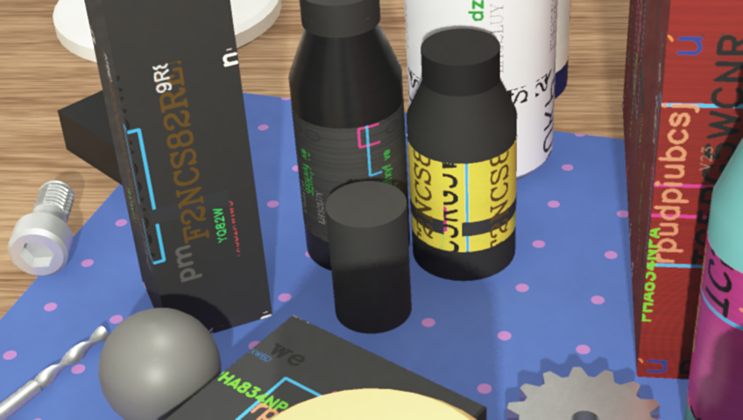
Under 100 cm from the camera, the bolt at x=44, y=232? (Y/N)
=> Y
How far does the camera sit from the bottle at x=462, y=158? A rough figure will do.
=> About 47 cm from the camera.
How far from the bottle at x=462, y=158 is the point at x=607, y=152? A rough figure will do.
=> Straight line: 13 cm.
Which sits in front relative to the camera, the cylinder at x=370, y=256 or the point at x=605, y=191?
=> The cylinder at x=370, y=256 is nearer.
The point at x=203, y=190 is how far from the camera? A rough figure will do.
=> Maybe 45 cm.
